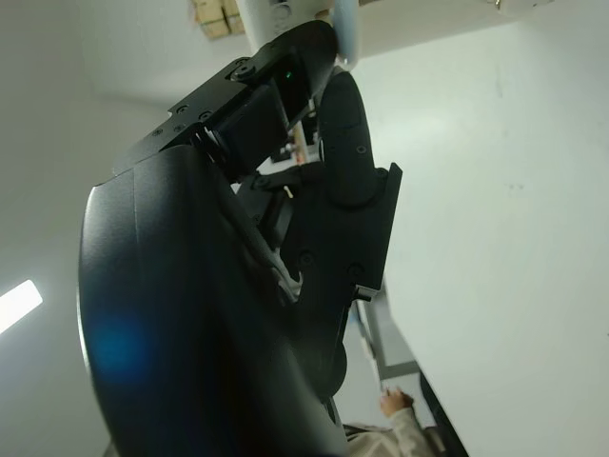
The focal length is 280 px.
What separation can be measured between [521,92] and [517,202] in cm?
7.7

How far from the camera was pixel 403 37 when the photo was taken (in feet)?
0.44

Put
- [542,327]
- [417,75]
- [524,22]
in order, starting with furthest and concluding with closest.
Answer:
[417,75] → [542,327] → [524,22]

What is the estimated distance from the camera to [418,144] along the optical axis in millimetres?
346

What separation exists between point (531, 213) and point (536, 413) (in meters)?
0.21

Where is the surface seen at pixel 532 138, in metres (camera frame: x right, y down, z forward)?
(0.150, -0.052, 0.178)

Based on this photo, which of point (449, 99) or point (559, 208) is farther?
point (449, 99)

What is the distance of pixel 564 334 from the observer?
0.20 meters

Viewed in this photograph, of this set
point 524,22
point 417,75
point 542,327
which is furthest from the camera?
point 417,75

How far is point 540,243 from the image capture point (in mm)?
198

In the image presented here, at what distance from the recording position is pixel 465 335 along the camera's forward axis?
37.3 centimetres

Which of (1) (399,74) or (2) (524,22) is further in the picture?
(1) (399,74)

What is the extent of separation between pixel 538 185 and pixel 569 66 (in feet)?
0.24

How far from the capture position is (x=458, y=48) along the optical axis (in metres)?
0.22

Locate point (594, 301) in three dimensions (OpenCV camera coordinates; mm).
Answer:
(180, 49, 166)

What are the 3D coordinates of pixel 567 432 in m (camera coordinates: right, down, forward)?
(0.221, 0.173, 0.218)

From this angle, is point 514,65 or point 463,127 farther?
point 463,127

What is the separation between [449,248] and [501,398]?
0.18 meters

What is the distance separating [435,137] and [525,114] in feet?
0.40

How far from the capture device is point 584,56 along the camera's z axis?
0.13 m

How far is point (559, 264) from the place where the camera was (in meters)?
0.19

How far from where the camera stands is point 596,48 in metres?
0.12

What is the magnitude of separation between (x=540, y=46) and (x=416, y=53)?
0.513ft
